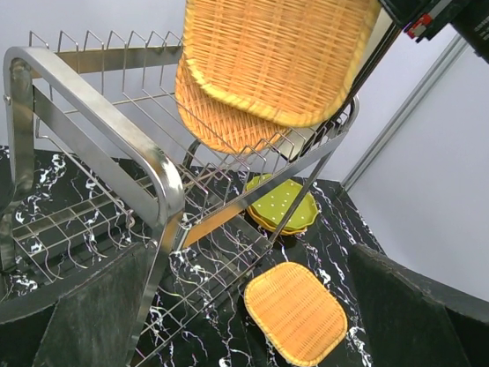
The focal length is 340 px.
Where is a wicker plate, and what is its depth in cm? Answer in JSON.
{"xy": [276, 57], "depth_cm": 39.8}
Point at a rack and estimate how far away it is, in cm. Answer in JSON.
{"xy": [96, 93], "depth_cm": 25.1}
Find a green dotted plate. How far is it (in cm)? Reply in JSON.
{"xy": [272, 206], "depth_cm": 88.2}
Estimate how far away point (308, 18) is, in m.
0.365
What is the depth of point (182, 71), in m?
0.449
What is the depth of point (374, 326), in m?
0.120
